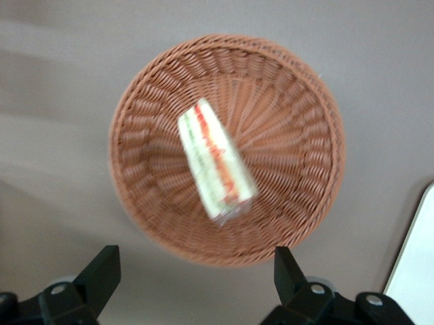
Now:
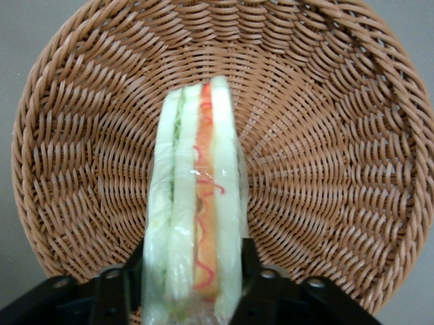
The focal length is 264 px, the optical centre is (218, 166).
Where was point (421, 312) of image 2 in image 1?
[382, 190]
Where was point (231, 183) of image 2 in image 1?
[226, 148]
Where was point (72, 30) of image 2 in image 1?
[122, 105]
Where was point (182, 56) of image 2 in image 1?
[179, 94]
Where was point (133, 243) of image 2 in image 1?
[191, 209]
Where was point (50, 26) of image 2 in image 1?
[101, 106]
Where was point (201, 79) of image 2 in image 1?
[193, 103]
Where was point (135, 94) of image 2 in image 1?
[161, 125]
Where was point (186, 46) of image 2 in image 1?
[179, 88]
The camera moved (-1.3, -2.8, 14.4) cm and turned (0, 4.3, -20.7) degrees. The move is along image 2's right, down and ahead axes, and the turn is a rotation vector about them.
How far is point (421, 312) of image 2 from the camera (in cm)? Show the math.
In image 1: (382, 190)
Lens distortion: small
Corrected for the turn = (382, 190) rotated by (0, -4.3, 20.7) degrees = (338, 240)
Disparity in x = 338 - 421 = -83 px
Pixels from centre = 338 - 218 = 120 px
Depth = (focal length * move right - pixels from centre * move ahead) / disparity = (264 * (-1.3) - 120 * 14.4) / (-83) = (-343.2 - 1728) / (-83) = -2071.2 / (-83) = 25.0 cm
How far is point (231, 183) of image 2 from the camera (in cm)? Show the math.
In image 1: (226, 148)
Lens distortion: small
Corrected for the turn = (226, 148) rotated by (0, -4.3, 20.7) degrees = (212, 148)
Disparity in y = 148 - 183 = -35 px
Pixels from centre = 148 - 166 = -18 px
Depth = (focal length * move down - pixels from centre * move ahead) / disparity = (264 * (-2.8) - (-18) * 14.4) / (-35) = (-739.2 - (-259.2)) / (-35) = -480 / (-35) = 13.7 cm
